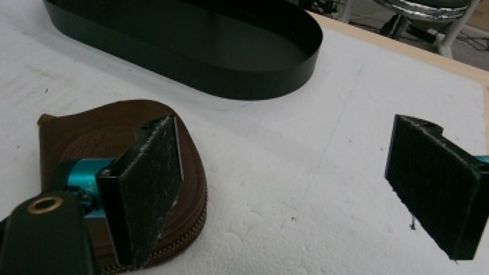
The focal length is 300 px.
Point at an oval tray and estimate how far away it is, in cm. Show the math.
Location: (222, 37)
Edges: (85, 43), (319, 43)
Apparent size = 319 - 85 = 234 px
Real size ≈ 22.3 cm
Distance from the camera = focal length * real size / apparent size = 300 * 22.3 / 234 = 28.6 cm
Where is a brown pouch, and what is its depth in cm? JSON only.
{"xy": [88, 134], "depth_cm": 17.6}
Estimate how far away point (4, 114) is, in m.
0.213
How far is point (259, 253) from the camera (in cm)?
16.9
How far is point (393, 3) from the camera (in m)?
0.858
